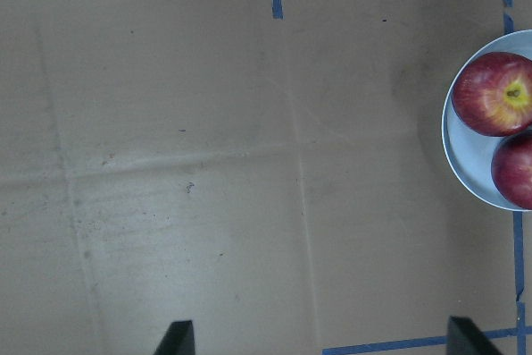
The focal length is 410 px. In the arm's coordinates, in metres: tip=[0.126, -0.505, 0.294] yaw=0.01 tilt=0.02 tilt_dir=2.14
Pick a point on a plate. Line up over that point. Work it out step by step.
Plate: pixel (469, 149)
Spot straight below the gripper: (303, 212)
Error right in the image ≈ 0.177 m
Error up in the image ≈ 0.065 m
Image right, in the arm's axes = (cos(yaw), sin(yaw)) = (cos(0.01), sin(0.01)) = (1.000, 0.010)
Image up, in the arm's axes = (-sin(yaw), cos(yaw)) = (-0.010, 1.000)
Move = error right × image right + error up × image up = 0.177 × (1.000, 0.010) + 0.065 × (-0.010, 1.000) = (0.176, 0.067) m
New position = tip + move = (0.126, -0.505) + (0.176, 0.067) = (0.302, -0.438) m
Length of the move = √(0.176² + 0.067²) = 0.188 m
Lined up to begin with (within 0.02 m)? 0.188 ≥ 0.02, so no
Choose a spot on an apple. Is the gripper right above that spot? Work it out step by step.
Apple: pixel (498, 91)
Spot straight below the gripper: (303, 212)
Error right in the image ≈ 0.173 m
Error up in the image ≈ 0.117 m
Image right, in the arm's axes = (cos(yaw), sin(yaw)) = (cos(0.01), sin(0.01)) = (1.000, 0.010)
Image up, in the arm's axes = (-sin(yaw), cos(yaw)) = (-0.010, 1.000)
Move = error right × image right + error up × image up = 0.173 × (1.000, 0.010) + 0.117 × (-0.010, 1.000) = (0.172, 0.119) m
New position = tip + move = (0.126, -0.505) + (0.172, 0.119) = (0.298, -0.386) m
Length of the move = √(0.172² + 0.119²) = 0.209 m
Lined up (within 0.02 m)? 0.209 ≥ 0.02, so no
